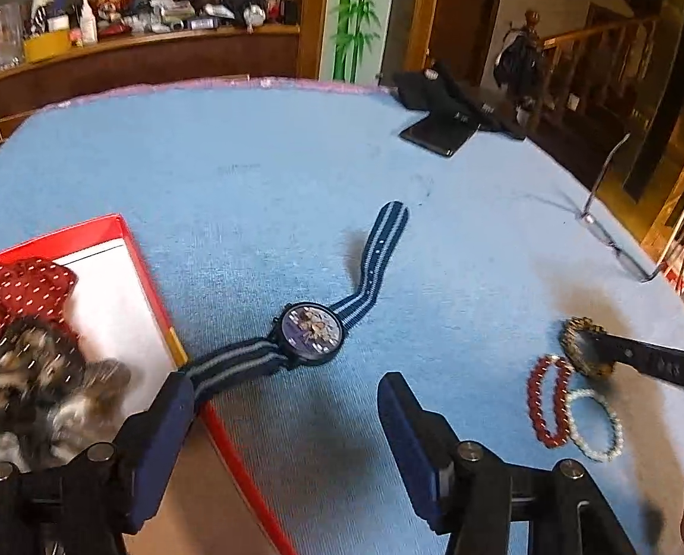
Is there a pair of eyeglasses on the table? Yes, there is.
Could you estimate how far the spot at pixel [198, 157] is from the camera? Approximately 344 millimeters
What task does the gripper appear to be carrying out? Handling or sorting personal accessories
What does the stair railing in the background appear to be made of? Wood
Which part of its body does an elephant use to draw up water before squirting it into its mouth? An elephant uses its trunk to draw up water.
